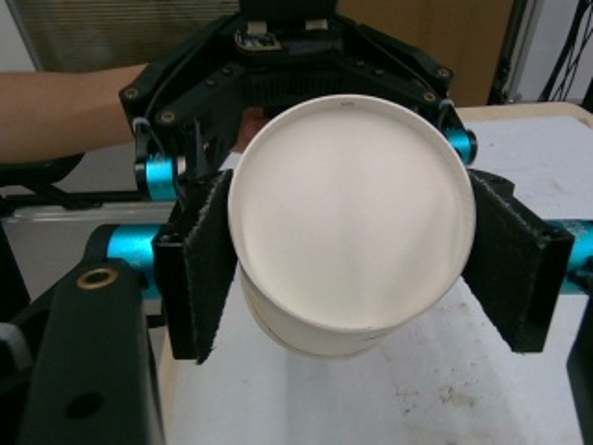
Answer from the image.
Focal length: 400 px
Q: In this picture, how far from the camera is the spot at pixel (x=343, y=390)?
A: 25.2 centimetres
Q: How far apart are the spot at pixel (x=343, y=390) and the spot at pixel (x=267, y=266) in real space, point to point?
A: 19.1 centimetres
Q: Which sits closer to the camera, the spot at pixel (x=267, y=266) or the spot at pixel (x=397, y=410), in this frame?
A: The spot at pixel (x=267, y=266)
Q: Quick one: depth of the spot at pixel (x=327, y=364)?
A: 26.7 centimetres
